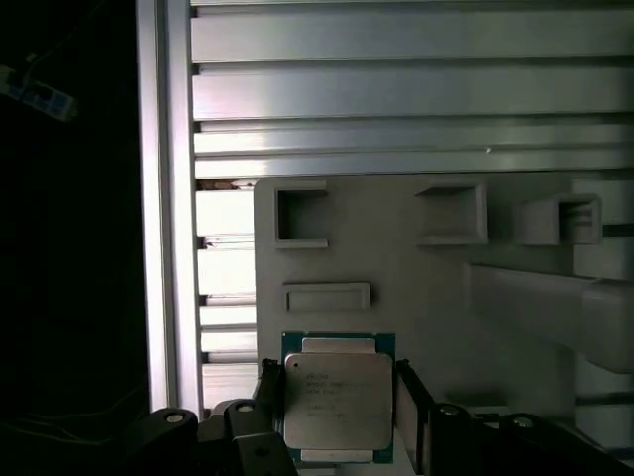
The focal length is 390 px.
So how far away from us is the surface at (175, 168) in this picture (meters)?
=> around 0.27 m
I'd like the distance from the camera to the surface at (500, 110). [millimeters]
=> around 270 mm
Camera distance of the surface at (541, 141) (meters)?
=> around 0.27 m
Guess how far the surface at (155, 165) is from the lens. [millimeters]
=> around 267 mm
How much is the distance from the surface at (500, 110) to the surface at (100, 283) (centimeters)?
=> around 112 cm
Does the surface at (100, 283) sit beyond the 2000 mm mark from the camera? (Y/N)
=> N
